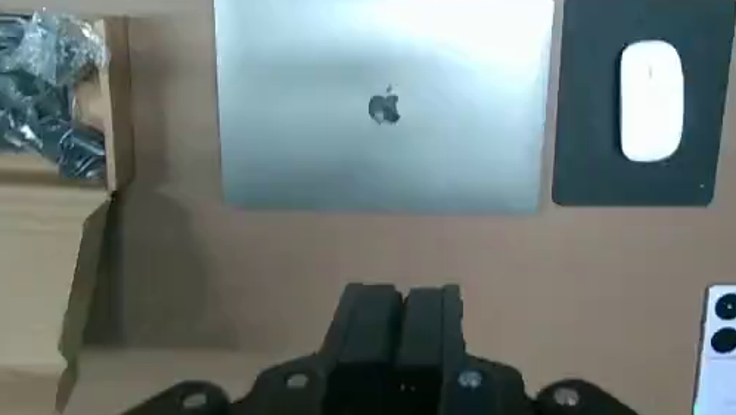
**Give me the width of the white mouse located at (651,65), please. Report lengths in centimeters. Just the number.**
5.8

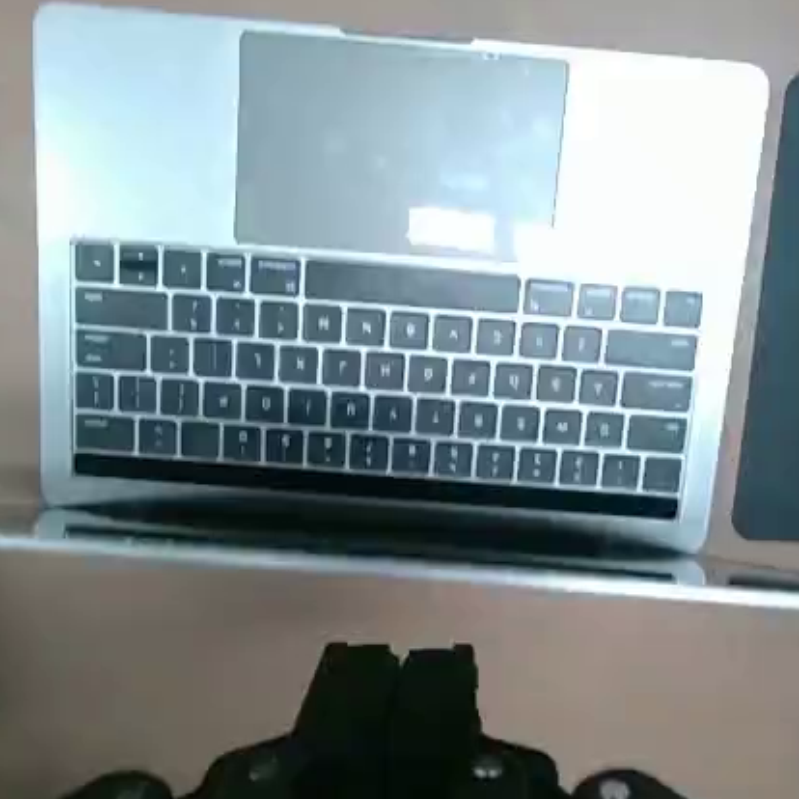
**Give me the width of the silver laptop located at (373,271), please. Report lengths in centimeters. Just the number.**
20.0

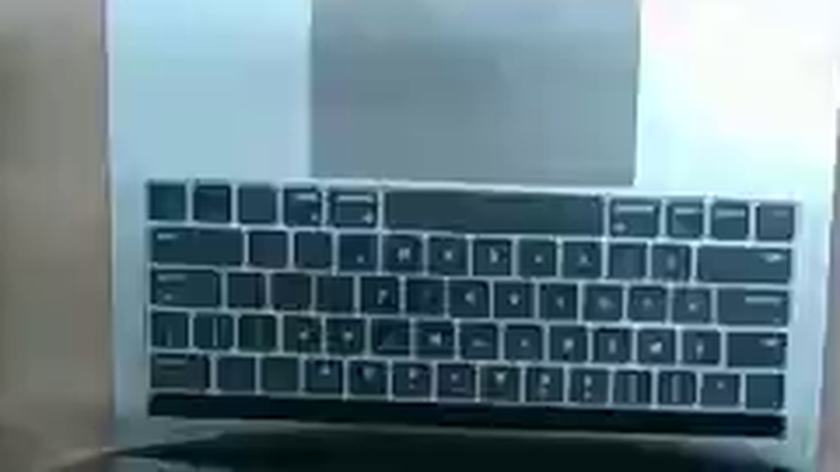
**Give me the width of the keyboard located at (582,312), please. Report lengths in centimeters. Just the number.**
10.2

